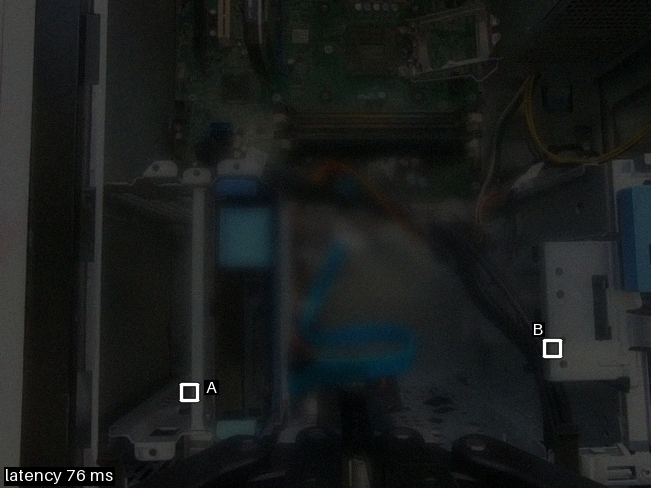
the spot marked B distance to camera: 0.181 m
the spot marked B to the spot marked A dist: 0.199 m
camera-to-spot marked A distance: 0.251 m
